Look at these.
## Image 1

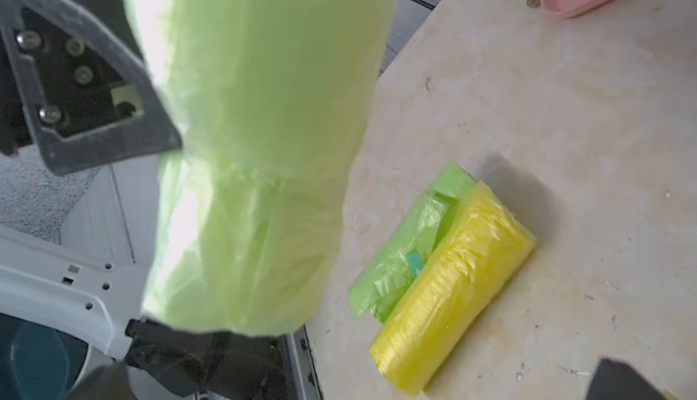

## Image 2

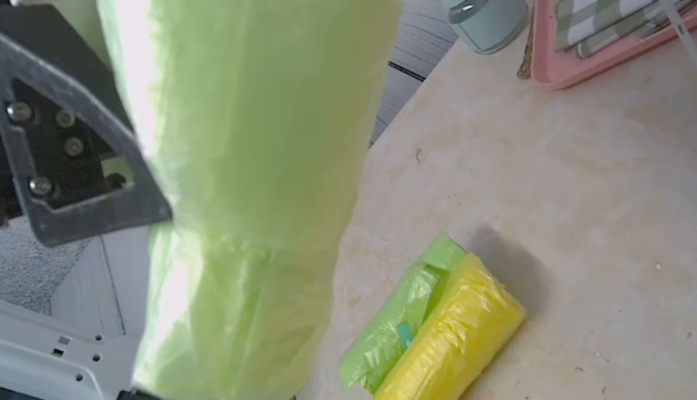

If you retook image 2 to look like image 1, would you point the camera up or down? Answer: Down
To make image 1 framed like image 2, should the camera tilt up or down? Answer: Up
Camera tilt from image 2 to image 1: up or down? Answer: Down
